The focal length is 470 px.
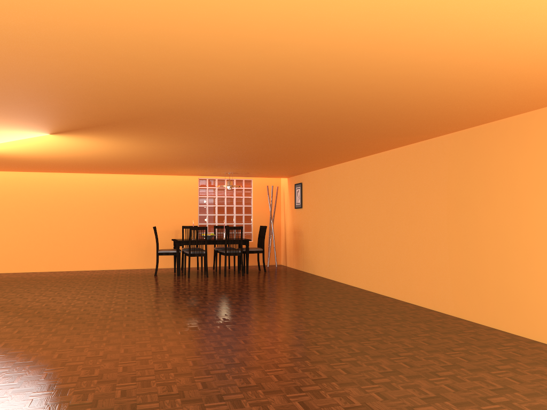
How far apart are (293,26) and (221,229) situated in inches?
273

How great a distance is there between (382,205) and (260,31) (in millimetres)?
3968

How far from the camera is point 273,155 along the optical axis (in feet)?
19.6

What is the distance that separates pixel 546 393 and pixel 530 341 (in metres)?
1.13

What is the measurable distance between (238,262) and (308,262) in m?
1.19

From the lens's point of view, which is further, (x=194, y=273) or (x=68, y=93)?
(x=194, y=273)

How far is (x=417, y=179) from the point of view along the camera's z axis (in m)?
4.98

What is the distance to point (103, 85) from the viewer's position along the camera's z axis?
2863 millimetres

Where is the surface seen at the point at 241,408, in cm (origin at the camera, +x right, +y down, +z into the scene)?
(-15, 97, 227)

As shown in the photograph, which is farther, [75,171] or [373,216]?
[75,171]

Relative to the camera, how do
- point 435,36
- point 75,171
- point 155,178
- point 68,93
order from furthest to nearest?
point 155,178, point 75,171, point 68,93, point 435,36

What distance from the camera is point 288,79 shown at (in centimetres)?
275

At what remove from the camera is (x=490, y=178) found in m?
3.97

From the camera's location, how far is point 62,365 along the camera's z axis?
2.93 m

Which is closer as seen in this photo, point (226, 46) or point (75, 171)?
point (226, 46)

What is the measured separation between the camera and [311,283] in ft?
21.9

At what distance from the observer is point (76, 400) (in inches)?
93.1

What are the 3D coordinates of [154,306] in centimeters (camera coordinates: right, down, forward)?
(-125, 106, 497)

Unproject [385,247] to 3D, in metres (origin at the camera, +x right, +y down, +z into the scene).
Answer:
(1.33, 0.51, 5.60)

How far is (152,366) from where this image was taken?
115 inches

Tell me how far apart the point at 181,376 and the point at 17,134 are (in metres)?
3.07

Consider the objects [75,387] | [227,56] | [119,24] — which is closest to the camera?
[119,24]

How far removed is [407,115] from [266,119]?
1111 millimetres
